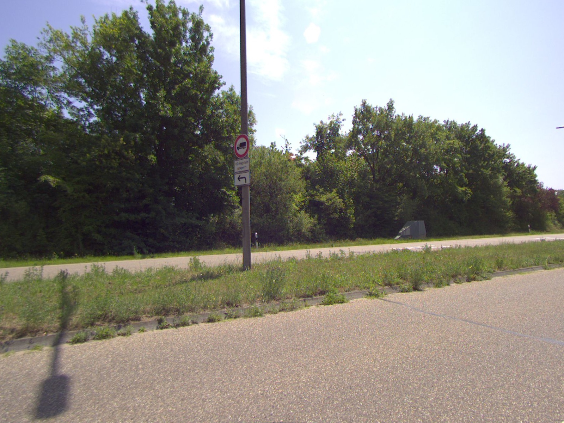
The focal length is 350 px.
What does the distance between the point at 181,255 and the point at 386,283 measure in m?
9.13

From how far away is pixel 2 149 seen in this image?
55.6 feet

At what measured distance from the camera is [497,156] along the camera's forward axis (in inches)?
1623

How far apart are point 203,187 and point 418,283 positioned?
61.7 feet

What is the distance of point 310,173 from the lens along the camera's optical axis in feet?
102

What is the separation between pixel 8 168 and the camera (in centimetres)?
1640

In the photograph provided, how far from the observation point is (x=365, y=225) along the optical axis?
99.8ft

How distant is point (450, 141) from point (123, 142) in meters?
32.9

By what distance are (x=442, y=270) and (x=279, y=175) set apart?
19.9 meters

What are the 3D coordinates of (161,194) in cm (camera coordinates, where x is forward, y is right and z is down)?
(2033, -708, -98)

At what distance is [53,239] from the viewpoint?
1661cm

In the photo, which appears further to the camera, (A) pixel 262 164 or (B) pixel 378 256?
(A) pixel 262 164

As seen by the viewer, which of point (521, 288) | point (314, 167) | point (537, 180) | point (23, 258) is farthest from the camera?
point (537, 180)

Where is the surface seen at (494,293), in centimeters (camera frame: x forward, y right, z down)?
(686, 417, 154)

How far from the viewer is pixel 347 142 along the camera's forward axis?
34739 mm

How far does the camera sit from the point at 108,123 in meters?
17.4

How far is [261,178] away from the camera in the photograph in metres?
25.3

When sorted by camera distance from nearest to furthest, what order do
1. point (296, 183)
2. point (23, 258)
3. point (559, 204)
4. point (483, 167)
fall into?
1. point (23, 258)
2. point (296, 183)
3. point (483, 167)
4. point (559, 204)

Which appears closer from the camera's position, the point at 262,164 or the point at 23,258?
the point at 23,258

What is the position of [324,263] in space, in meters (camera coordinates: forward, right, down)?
(9.47, 1.14, 1.37)

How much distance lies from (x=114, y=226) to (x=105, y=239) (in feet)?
3.04

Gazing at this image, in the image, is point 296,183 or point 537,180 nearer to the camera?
point 296,183

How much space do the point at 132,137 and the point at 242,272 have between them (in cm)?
1299
